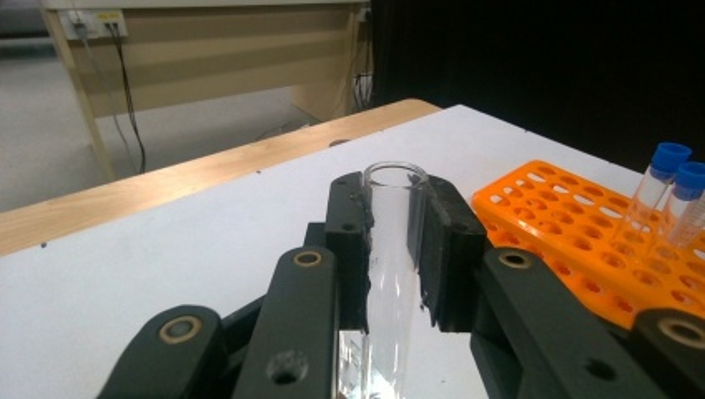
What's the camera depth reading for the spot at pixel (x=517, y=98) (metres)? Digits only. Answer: 1.18
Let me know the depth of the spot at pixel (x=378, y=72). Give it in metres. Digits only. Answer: 1.46
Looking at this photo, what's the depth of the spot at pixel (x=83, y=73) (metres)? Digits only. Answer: 1.20
